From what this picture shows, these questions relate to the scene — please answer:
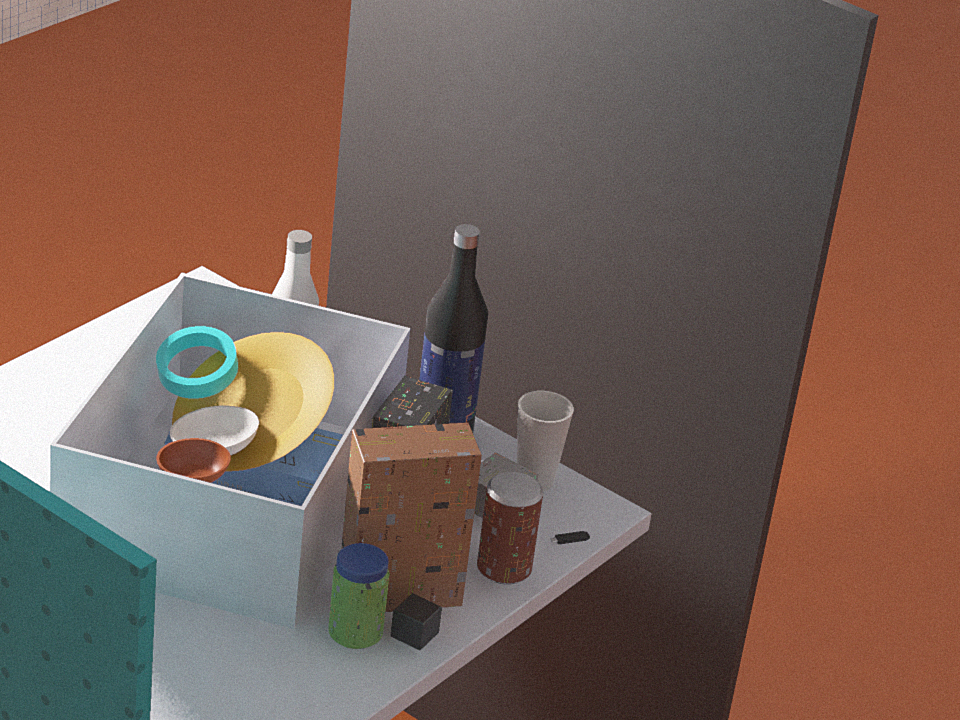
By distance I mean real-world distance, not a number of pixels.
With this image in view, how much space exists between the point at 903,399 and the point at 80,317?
64.79 inches

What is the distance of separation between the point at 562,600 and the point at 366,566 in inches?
38.02

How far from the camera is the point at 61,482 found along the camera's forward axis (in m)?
2.757

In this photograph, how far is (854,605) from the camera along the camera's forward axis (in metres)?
4.325

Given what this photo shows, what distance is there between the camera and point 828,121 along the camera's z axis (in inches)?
118.04

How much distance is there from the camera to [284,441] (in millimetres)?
2870

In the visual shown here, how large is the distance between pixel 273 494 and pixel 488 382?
2.211ft

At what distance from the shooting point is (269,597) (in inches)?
108.71

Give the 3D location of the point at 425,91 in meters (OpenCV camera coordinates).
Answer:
(-0.076, -0.374, 3.411)

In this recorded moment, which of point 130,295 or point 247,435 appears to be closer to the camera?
point 247,435

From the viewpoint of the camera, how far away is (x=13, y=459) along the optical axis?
2.985m

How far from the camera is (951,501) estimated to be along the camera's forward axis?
4.621 metres

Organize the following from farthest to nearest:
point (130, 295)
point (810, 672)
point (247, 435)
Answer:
1. point (130, 295)
2. point (810, 672)
3. point (247, 435)

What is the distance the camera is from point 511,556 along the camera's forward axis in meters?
2.855

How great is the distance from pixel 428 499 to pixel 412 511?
0.023 metres

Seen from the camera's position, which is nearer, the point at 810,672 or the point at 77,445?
the point at 77,445

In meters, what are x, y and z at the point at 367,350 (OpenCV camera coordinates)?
(-0.140, -0.012, 3.039)
